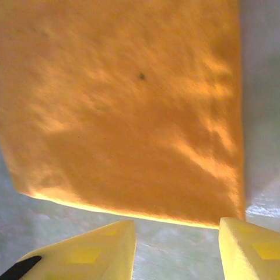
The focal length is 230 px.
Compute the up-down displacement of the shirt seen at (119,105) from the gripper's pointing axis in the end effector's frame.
Up 30 millimetres
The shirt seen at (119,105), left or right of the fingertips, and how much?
Left 37 millimetres
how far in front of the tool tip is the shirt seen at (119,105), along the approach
79 millimetres
